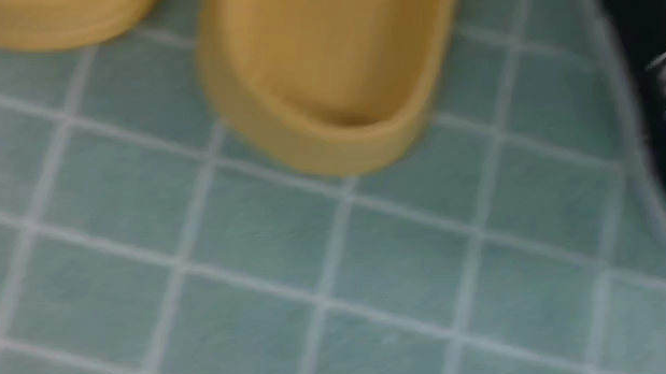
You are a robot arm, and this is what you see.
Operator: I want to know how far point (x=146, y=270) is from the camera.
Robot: It's roughly 33.4 centimeters from the lens.
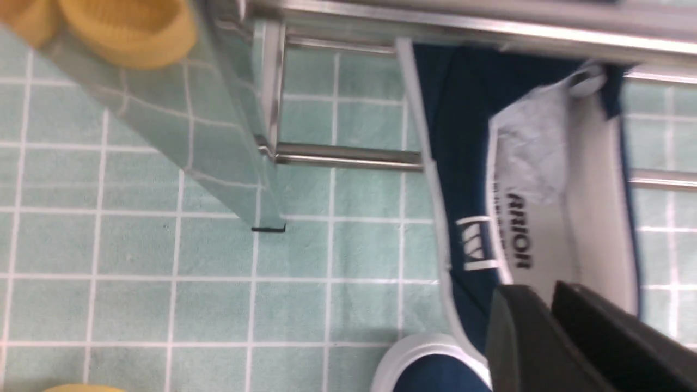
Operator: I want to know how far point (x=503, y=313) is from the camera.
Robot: It's roughly 10.6 centimeters from the lens.
